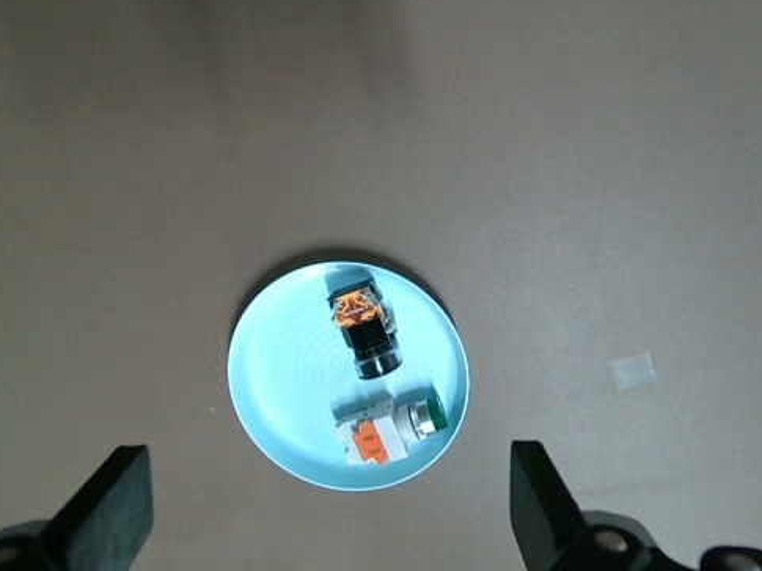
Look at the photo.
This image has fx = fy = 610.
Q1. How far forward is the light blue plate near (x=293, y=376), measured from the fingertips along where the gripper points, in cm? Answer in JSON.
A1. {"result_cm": 30.7}

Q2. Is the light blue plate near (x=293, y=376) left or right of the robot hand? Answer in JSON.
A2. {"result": "left"}

